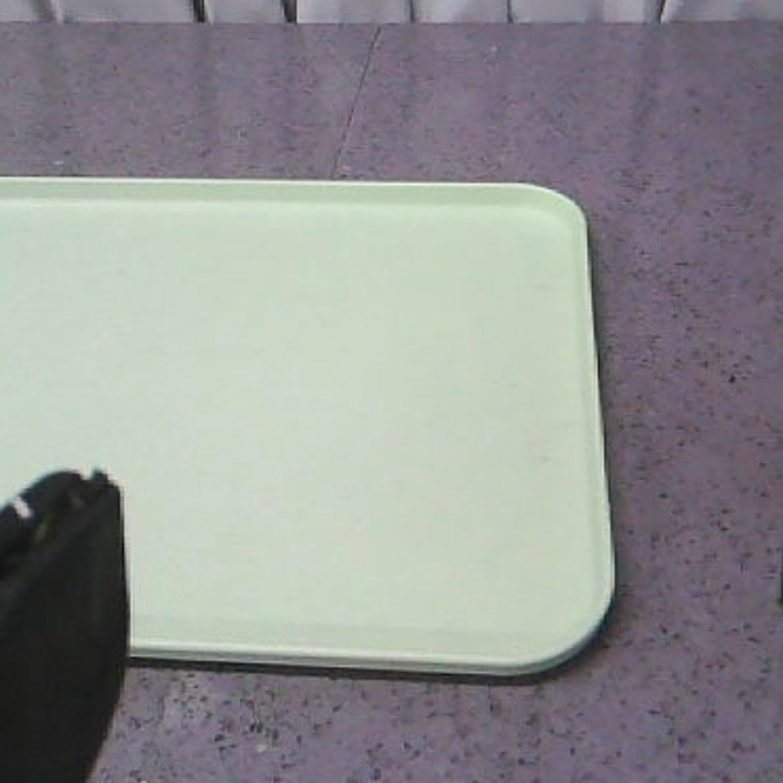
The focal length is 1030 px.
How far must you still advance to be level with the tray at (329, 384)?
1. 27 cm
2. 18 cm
1. 27 cm
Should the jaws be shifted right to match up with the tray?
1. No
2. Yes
1. No
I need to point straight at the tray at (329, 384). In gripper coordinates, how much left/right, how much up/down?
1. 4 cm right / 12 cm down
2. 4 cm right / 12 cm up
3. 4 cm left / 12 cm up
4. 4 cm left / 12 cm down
4. 4 cm left / 12 cm down
